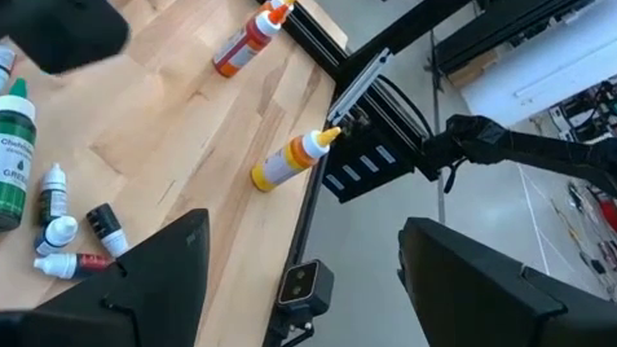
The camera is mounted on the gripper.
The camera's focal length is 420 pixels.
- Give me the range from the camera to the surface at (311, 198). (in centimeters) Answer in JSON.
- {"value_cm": 54.3}
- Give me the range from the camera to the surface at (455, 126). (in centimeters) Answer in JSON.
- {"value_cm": 77.3}
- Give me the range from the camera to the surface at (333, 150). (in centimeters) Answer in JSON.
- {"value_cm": 81.9}
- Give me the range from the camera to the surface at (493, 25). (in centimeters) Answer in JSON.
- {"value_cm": 356.0}
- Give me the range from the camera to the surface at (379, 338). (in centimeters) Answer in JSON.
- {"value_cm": 180.4}
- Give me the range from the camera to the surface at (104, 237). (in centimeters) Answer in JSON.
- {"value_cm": 31.0}
